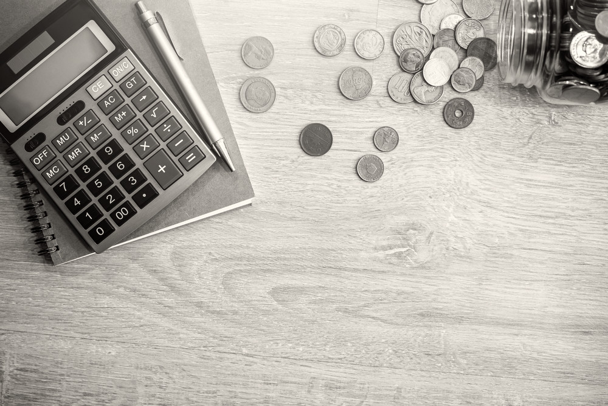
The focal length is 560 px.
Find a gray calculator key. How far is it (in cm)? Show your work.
Position in the image: (163, 169)
Edge pixels: (152, 155), (173, 183)
Size in pixels = sqrt((173 - 152)**2 + (183 - 155)**2) = 35 px
Real size ~ 2.3 cm
Distance = focal length * real size / size in pixels = 560 * 2.3 / 35 = 36.8 cm
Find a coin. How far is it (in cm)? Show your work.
Position in the image: (413, 37)
Edge pixels: (393, 40), (431, 35)
Size in pixels = sqrt((431 - 393)**2 + (40 - 35)**2) = 38 px
Real size ~ 2.8 cm
Distance = focal length * real size / size in pixels = 560 * 2.8 / 38 = 41.3 cm
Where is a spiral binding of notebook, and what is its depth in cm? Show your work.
Position in the image: (34, 208)
Edge pixels: (9, 148), (50, 253)
Size in pixels = sqrt((50 - 9)**2 + (253 - 148)**2) = 113 px
Real size ~ 7.8 cm
Distance = focal length * real size / size in pixels = 560 * 7.8 / 113 = 38.7 cm
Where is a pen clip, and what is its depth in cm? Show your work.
Position in the image: (166, 33)
Edge pixels: (156, 11), (181, 60)
Size in pixels = sqrt((181 - 156)**2 + (60 - 11)**2) = 55 px
Real size ~ 3.8 cm
Distance = focal length * real size / size in pixels = 560 * 3.8 / 55 = 38.7 cm
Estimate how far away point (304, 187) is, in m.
0.401
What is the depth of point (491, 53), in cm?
39.8
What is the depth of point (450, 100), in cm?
39.8
